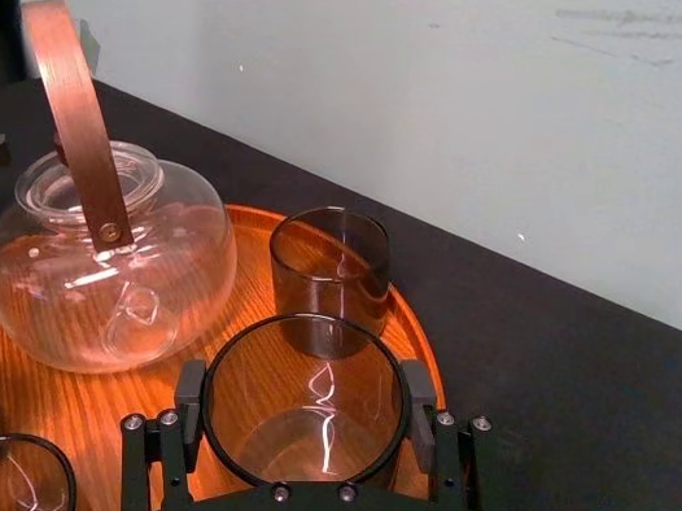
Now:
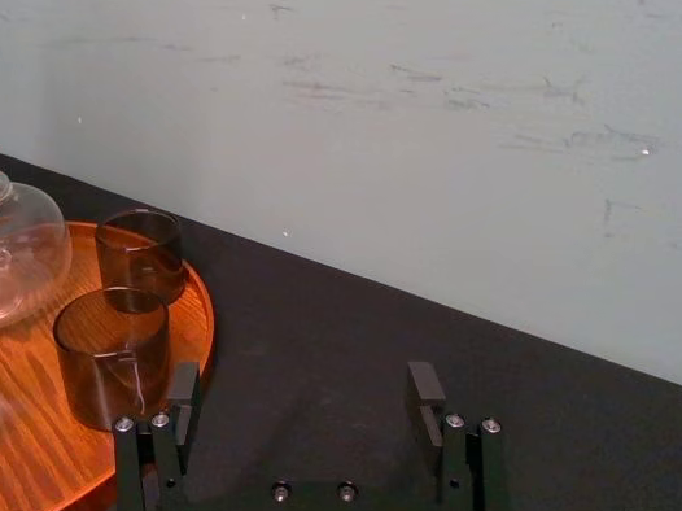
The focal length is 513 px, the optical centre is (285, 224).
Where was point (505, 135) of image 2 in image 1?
out of view
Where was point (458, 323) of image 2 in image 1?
out of view
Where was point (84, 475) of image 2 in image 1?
out of view
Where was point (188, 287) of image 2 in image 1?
[393, 320]
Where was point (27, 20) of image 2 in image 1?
out of view
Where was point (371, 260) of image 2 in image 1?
[676, 297]
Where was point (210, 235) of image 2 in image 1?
[409, 229]
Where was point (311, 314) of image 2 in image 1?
[586, 387]
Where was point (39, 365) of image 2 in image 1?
hidden
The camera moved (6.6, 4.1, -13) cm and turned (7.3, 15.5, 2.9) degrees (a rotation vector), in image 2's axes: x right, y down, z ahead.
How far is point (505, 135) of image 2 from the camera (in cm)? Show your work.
Match in image 1: out of view, so can't triangulate
Depth: about 37.2 cm
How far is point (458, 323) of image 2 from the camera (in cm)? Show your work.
Match in image 1: out of view, so can't triangulate
Depth: about 41.2 cm
